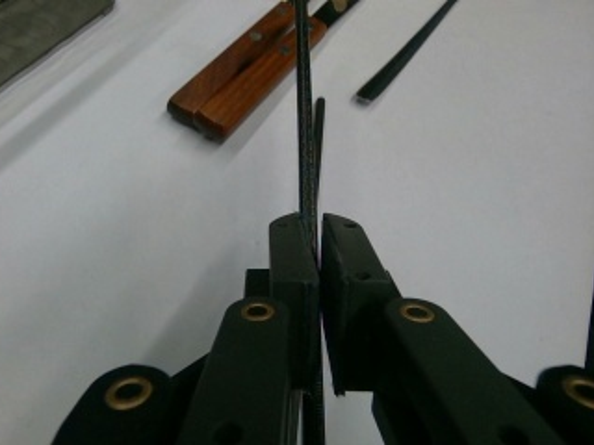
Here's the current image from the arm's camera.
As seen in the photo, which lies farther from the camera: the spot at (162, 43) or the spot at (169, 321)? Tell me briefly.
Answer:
Looks like the spot at (162, 43).
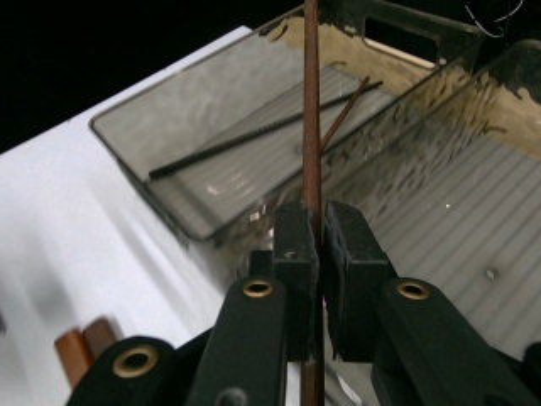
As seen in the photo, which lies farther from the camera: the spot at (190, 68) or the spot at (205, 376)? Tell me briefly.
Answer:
Looks like the spot at (190, 68).
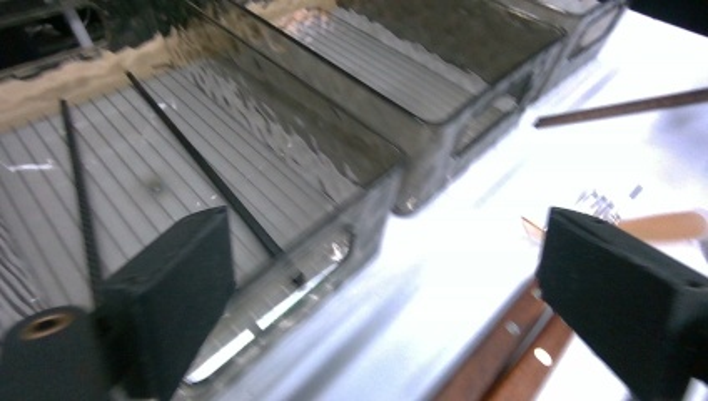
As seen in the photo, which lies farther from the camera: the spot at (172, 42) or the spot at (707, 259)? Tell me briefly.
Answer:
Looks like the spot at (172, 42).
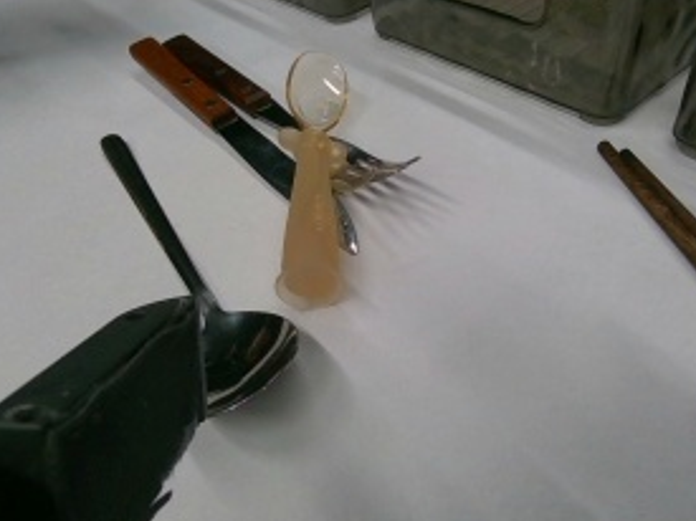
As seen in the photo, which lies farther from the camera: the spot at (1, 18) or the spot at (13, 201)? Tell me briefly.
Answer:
Looks like the spot at (1, 18).
